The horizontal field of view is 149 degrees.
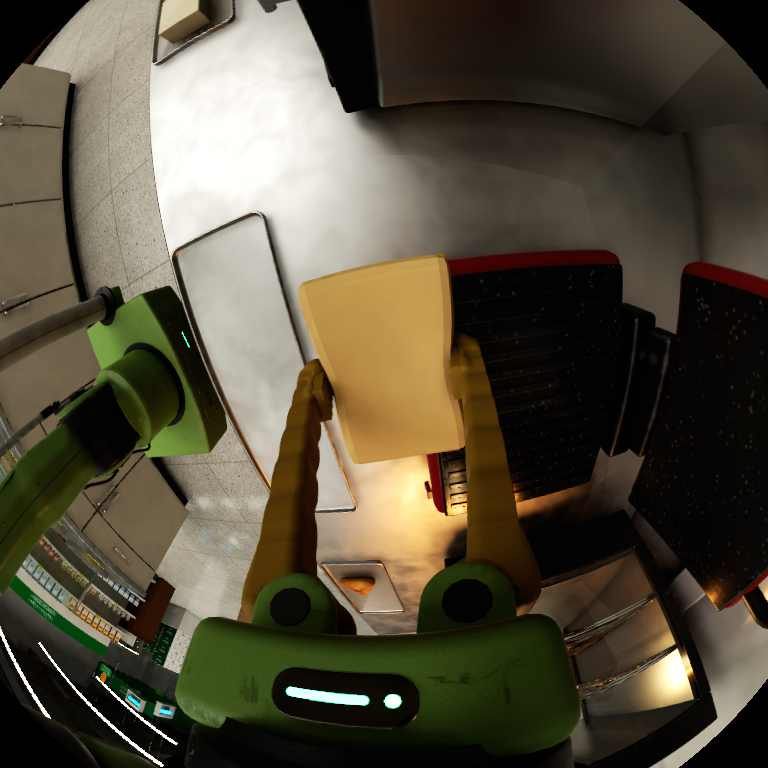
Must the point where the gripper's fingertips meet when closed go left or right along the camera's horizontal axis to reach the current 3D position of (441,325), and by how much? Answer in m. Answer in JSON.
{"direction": "right", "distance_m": 0.025}

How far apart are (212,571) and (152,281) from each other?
121.09 inches

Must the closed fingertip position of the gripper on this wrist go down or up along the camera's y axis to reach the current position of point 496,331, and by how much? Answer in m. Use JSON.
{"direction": "up", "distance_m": 0.033}

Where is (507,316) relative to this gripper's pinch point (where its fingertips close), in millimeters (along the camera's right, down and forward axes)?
(97, -44, 44)

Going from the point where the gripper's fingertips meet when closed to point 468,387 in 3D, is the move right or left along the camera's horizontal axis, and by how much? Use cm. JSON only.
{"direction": "right", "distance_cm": 3.1}

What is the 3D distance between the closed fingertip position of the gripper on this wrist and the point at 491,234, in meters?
0.18

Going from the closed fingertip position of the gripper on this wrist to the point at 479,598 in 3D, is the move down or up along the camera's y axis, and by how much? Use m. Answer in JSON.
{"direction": "down", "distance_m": 0.050}

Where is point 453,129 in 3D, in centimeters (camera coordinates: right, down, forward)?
(6.5, -23.7, 19.4)

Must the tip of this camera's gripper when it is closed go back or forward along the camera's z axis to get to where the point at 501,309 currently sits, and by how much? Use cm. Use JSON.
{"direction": "forward", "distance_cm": 4.5}

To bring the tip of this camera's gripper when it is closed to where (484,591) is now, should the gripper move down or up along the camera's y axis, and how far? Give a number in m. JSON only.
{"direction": "down", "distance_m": 0.049}

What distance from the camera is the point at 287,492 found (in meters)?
0.08

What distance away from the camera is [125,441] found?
0.35 m

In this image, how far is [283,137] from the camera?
19.9 cm

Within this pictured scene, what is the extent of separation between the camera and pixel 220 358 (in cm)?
30.3

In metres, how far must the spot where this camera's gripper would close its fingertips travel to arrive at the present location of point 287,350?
0.16

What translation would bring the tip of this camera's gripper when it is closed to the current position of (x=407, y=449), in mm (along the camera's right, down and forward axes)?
(12, 53, 10)

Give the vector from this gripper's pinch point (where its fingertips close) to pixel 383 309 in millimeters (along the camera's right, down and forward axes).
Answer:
(-3, -26, -33)

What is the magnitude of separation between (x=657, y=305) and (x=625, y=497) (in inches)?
15.08

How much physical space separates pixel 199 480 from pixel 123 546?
75.6cm

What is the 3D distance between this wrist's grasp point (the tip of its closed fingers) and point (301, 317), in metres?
0.15
